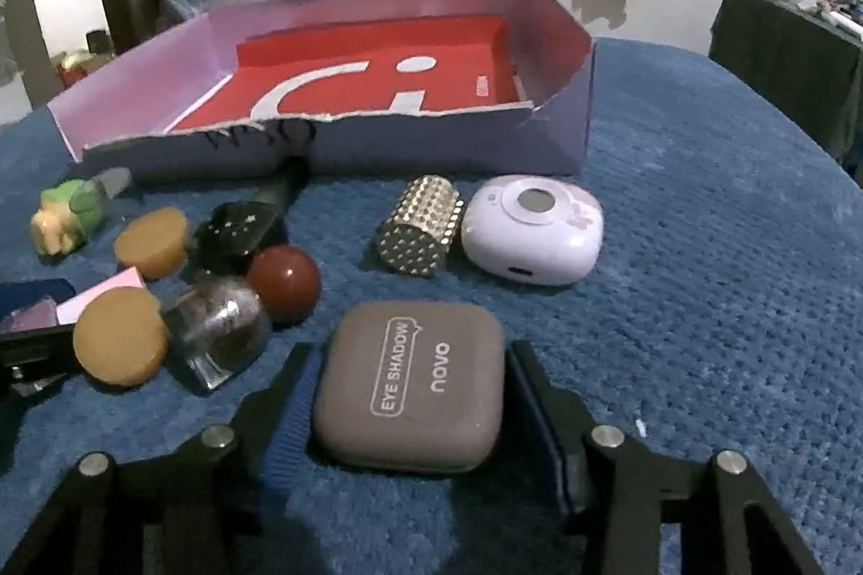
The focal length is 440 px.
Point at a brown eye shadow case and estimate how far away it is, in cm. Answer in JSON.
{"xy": [409, 384], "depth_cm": 10.4}
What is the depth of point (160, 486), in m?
0.06
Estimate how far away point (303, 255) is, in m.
0.14
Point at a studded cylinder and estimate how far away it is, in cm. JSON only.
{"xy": [418, 227], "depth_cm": 14.8}
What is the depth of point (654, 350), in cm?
12.4
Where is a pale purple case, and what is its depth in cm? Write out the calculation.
Location: (530, 230)
Endpoints: (461, 222), (603, 238)
Span in the image = √((603 - 461)² + (238 - 222)²) = 143 px
True span ≈ 5.0 cm
Depth = focal length × true span / span in the image = 440 × 5.0 / 143 = 15.4 cm
